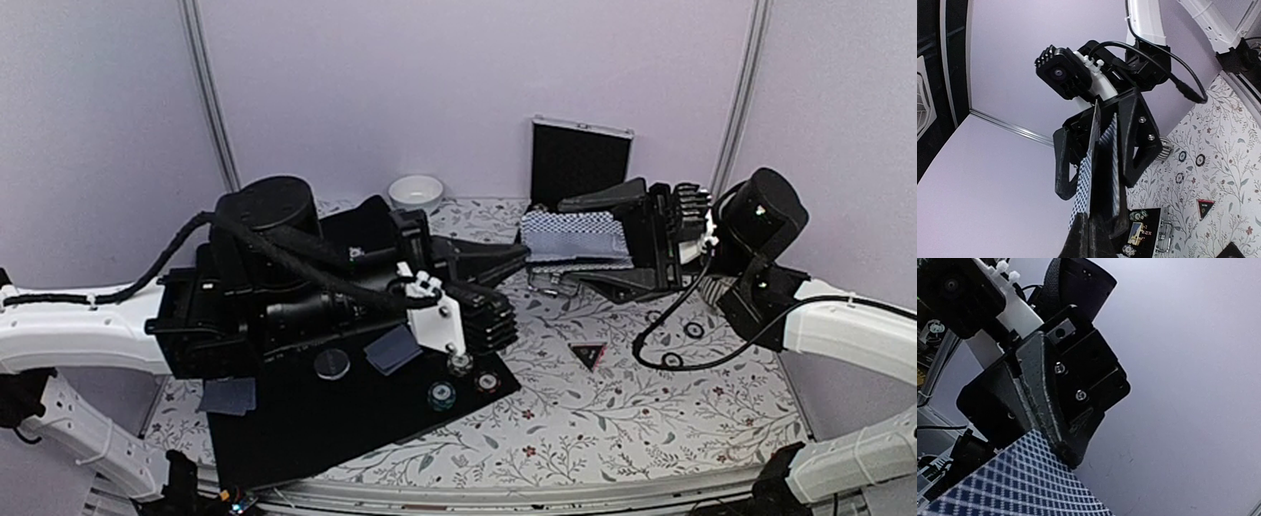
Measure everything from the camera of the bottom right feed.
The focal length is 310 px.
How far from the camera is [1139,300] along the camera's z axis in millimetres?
737

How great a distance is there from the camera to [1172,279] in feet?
2.37

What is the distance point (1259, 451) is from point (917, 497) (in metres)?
0.87

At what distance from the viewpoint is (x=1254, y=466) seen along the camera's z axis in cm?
78.0

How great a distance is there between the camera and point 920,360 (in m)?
1.01

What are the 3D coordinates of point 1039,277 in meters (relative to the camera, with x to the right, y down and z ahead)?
(-0.128, -0.278, 0.740)

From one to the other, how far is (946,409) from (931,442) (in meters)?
0.15

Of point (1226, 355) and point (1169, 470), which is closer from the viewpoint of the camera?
point (1226, 355)

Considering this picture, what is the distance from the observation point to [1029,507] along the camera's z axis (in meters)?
0.08

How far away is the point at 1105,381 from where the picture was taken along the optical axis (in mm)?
196

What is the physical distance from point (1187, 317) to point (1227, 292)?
129 millimetres

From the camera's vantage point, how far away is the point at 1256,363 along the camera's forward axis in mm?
734

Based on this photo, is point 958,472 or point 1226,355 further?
point 1226,355

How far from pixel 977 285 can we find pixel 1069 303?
0.357ft

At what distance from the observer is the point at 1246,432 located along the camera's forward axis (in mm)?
766

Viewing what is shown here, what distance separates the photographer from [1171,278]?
0.72m

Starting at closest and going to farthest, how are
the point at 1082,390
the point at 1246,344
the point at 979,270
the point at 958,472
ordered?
the point at 979,270, the point at 1082,390, the point at 958,472, the point at 1246,344

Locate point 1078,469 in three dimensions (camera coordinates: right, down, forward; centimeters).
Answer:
(-2.8, 22.6, 81.9)

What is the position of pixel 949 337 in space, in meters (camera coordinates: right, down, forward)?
(-0.377, -0.135, 0.766)

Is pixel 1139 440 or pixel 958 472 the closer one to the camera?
pixel 958 472

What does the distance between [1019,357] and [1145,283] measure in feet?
2.09

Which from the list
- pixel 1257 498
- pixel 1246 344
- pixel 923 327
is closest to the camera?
pixel 1246 344

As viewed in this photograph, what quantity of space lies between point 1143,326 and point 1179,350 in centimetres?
10.9
